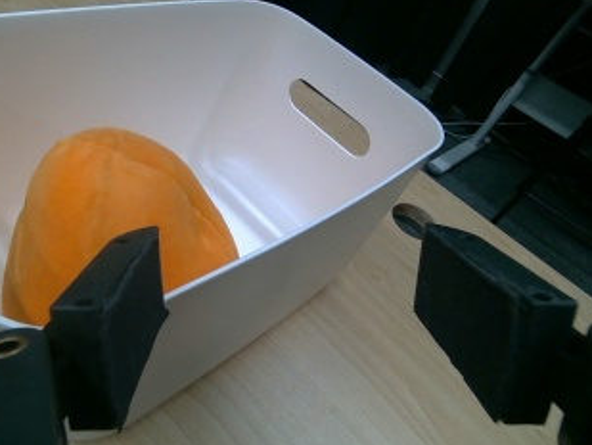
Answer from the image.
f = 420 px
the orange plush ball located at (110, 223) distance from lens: 145 mm.
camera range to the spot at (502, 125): 1928 mm.
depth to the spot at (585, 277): 1578 mm.
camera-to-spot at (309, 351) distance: 298 mm.
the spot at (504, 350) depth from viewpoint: 73 mm.
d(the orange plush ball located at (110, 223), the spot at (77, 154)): 31 mm.
